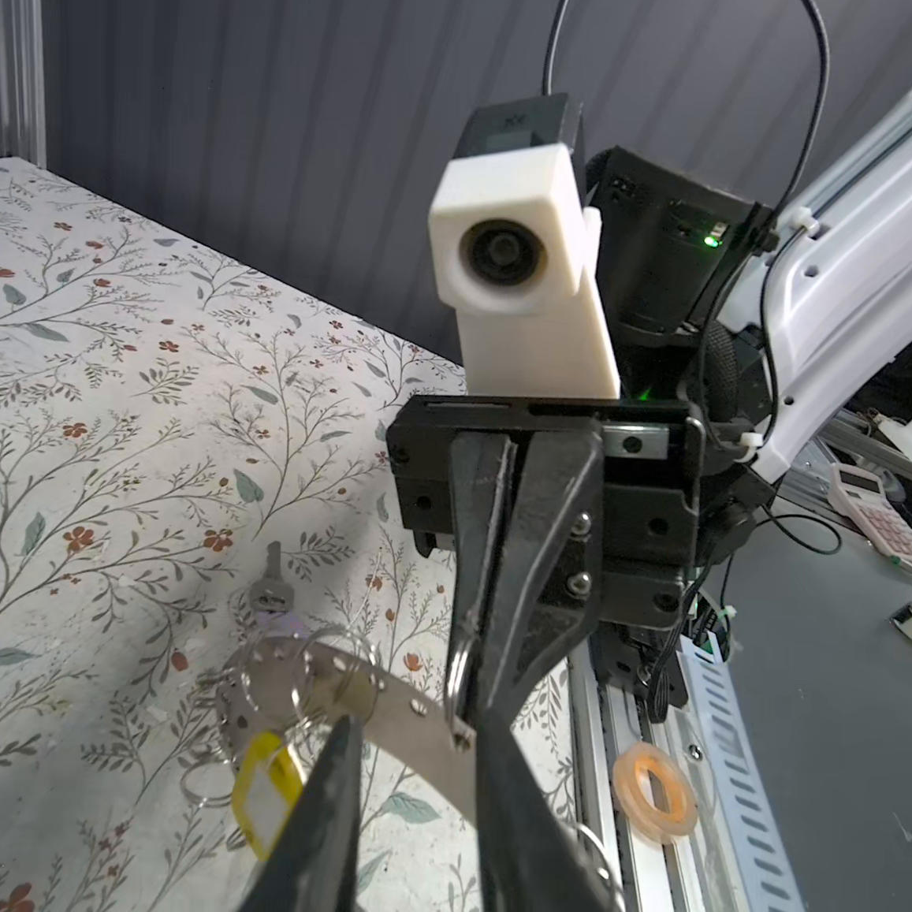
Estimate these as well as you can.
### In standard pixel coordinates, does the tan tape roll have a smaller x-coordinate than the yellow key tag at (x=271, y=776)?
no

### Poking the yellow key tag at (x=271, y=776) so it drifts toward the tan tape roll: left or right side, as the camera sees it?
left

